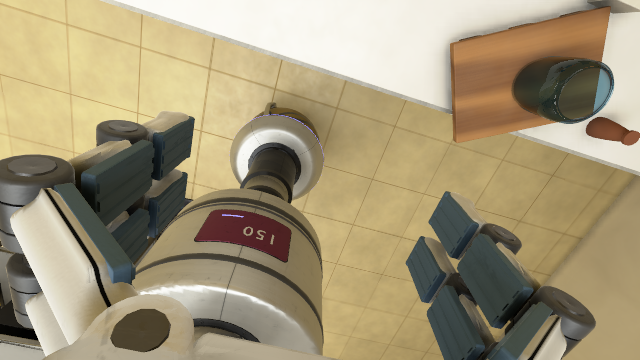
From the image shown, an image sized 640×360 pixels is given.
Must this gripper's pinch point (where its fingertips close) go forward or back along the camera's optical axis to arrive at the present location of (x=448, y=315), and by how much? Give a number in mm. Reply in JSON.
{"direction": "back", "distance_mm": 28}

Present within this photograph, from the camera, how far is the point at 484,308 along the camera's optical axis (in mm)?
103

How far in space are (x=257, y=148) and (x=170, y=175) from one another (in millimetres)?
965

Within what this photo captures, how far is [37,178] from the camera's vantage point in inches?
2.66

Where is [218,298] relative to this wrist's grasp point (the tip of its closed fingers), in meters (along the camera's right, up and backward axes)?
(-0.125, -0.142, -0.233)

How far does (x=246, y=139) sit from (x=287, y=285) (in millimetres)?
742

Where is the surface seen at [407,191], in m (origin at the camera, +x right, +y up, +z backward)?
(0.472, -0.062, -1.620)

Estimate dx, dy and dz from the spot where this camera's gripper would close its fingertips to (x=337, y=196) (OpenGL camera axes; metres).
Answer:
(0.099, -0.081, -1.483)

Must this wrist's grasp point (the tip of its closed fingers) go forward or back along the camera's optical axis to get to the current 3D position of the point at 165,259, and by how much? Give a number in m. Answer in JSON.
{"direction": "forward", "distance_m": 0.271}

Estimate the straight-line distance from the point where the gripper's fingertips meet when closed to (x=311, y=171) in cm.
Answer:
98.5

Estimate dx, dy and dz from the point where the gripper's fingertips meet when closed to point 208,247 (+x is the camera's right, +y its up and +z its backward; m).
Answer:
(-0.158, -0.089, -0.286)

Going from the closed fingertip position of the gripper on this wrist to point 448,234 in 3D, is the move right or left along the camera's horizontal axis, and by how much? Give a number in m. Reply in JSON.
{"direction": "right", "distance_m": 0.061}

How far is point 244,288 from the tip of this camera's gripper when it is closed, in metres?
0.285

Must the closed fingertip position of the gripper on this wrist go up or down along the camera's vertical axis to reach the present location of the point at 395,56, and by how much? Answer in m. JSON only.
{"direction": "up", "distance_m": 0.207}

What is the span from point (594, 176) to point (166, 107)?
2.206 m

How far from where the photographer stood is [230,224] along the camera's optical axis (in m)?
0.486

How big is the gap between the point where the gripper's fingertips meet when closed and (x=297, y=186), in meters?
1.014

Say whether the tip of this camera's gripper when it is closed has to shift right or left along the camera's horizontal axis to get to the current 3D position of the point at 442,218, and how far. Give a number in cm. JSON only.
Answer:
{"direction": "right", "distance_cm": 6.1}

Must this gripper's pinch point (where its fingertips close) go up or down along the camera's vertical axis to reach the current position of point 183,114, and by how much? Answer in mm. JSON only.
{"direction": "up", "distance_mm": 36}

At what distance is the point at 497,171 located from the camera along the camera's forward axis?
5.153 ft
